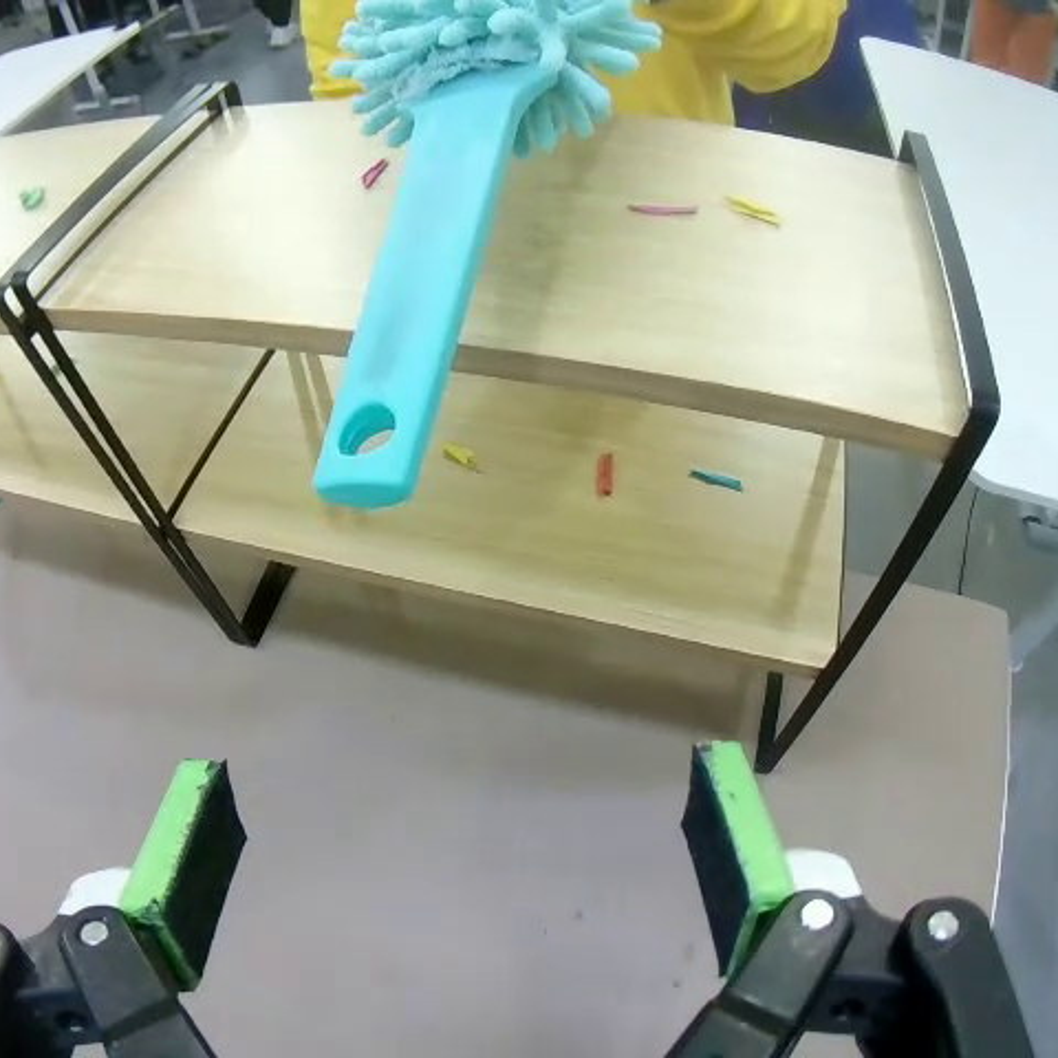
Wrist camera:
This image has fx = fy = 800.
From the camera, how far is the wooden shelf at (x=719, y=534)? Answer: 427 millimetres, roughly.
